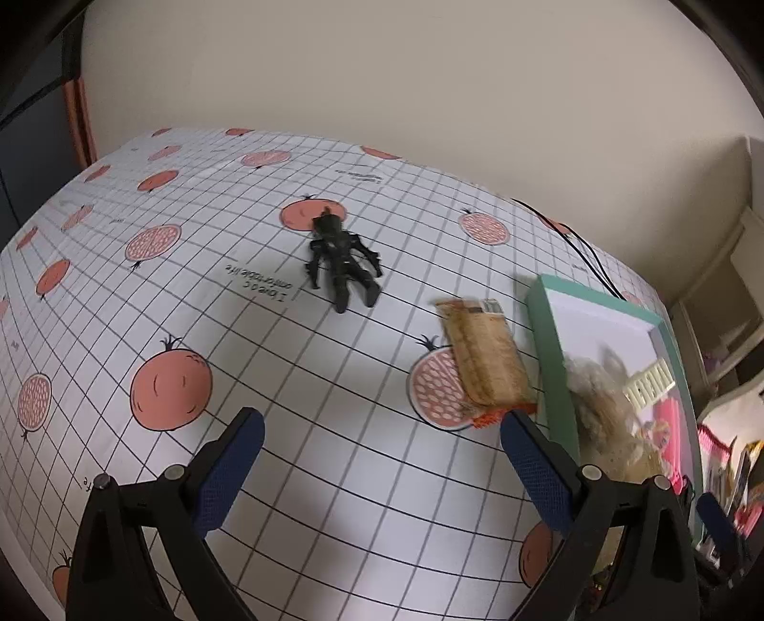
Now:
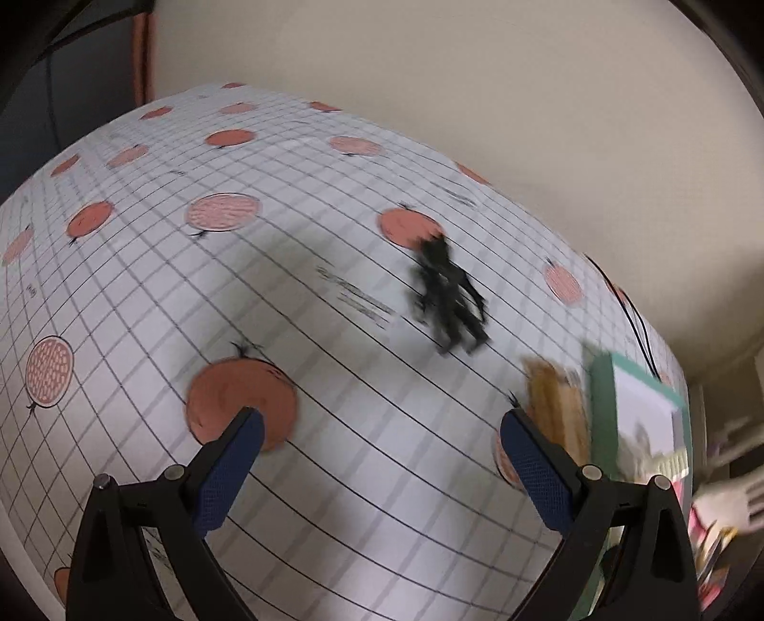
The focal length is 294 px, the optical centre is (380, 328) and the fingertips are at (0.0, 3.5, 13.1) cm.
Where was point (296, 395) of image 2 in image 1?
[210, 372]
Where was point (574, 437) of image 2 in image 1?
[501, 365]
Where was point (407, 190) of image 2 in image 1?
[311, 183]
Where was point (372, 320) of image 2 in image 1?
[272, 297]
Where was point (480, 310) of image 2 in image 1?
[374, 264]
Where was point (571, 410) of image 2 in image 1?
[492, 338]
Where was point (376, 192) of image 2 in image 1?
[281, 192]
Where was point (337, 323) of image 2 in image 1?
[241, 305]
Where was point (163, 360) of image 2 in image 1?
[113, 367]
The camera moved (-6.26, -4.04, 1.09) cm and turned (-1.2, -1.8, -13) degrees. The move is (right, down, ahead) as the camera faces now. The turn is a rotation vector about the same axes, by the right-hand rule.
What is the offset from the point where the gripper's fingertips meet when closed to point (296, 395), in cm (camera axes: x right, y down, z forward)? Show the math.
In image 1: (210, 372)
Lens distortion: too large to triangulate
Depth: about 16.5 cm
Right of the camera: about -5.0 cm
Down from the camera: about 3.9 cm
From the fingertips = (right, down, depth) - fingertips = (-5.0, 3.9, 16.5) - (0.0, 3.5, 13.1) = (-5.0, 0.4, 3.4) cm
Would the fingertips close on that exact spot? no
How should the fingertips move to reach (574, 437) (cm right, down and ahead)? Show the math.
In image 1: (501, 365)
Lens distortion: too large to triangulate
Depth: about 16.9 cm
Right of the camera: about 14.1 cm
Down from the camera: about 7.9 cm
From the fingertips = (right, down, depth) - fingertips = (14.1, 7.9, 16.9) - (0.0, 3.5, 13.1) = (14.1, 4.4, 3.8) cm
Would the fingertips close on that exact spot? no
